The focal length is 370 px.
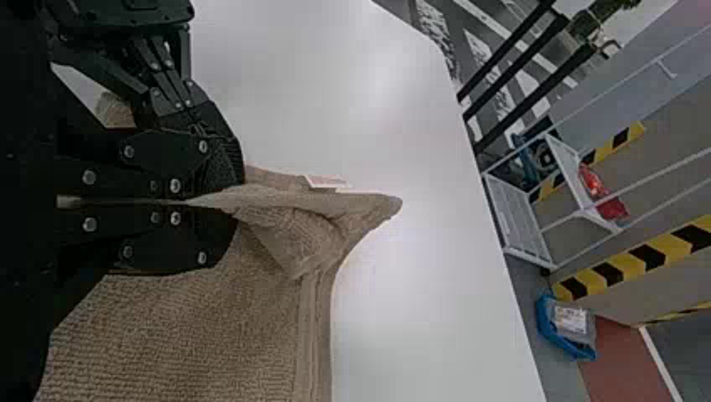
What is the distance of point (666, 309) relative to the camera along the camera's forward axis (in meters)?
2.062

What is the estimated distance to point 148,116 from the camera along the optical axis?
0.235 meters

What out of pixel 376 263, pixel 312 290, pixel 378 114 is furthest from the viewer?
pixel 378 114

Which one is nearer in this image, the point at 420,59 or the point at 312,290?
the point at 312,290

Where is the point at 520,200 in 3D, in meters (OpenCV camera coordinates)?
(1.005, 0.005, 2.286)

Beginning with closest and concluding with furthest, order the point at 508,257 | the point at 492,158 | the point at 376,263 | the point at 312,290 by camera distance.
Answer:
1. the point at 312,290
2. the point at 376,263
3. the point at 508,257
4. the point at 492,158

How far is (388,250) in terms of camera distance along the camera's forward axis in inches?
13.92

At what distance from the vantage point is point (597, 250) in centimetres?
185.5

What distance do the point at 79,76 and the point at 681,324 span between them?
152.79 inches

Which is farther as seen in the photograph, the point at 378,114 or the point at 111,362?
the point at 378,114

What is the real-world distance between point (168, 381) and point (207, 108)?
18.2 centimetres

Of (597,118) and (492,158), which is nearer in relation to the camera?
(597,118)

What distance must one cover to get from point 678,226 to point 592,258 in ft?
1.274

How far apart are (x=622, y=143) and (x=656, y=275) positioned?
706 mm

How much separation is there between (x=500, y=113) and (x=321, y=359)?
11.124 feet

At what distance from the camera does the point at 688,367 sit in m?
2.481

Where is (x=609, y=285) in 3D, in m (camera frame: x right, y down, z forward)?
(1.259, 0.437, 1.827)

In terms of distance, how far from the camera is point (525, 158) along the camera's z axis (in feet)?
8.146

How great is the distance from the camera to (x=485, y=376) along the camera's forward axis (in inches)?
12.74

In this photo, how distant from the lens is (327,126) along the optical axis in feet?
1.375

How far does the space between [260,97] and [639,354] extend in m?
2.825

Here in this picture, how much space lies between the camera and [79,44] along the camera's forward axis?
0.208 m

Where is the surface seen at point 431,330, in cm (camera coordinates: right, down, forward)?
(6.3, 11.7, 32.3)
